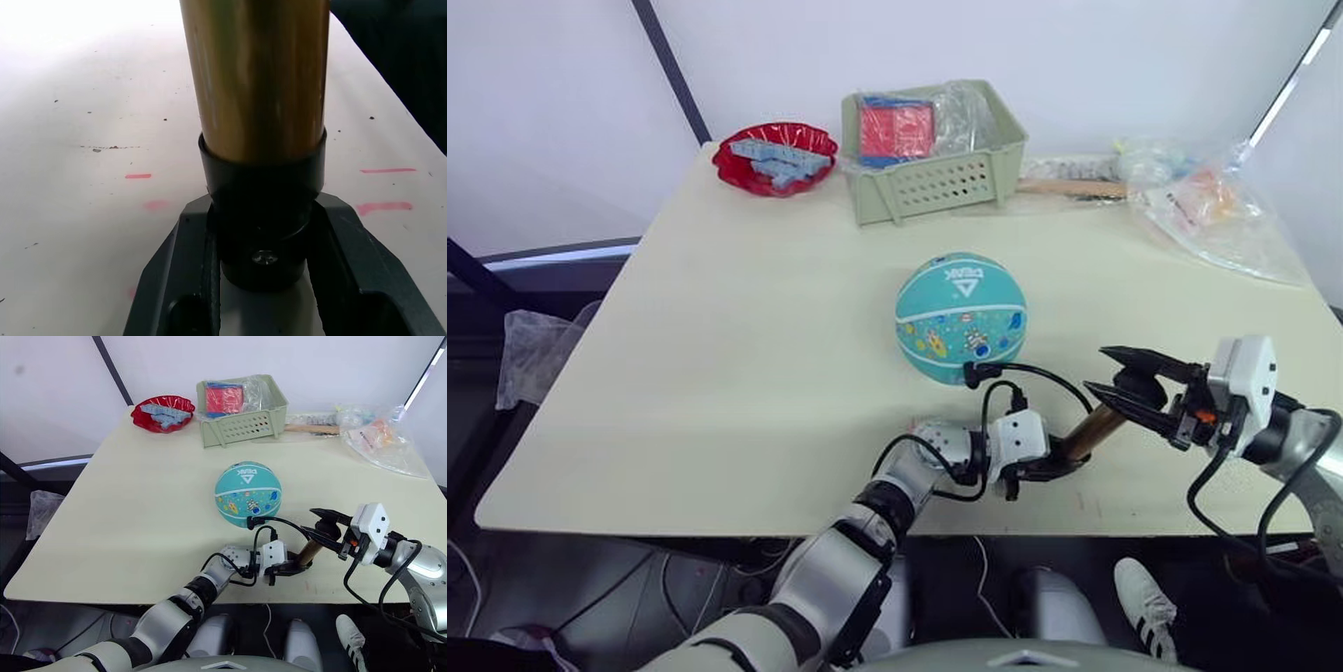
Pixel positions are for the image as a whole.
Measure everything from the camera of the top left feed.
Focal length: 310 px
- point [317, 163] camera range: 6.6 cm
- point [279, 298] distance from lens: 9.1 cm
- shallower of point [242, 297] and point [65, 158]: point [242, 297]
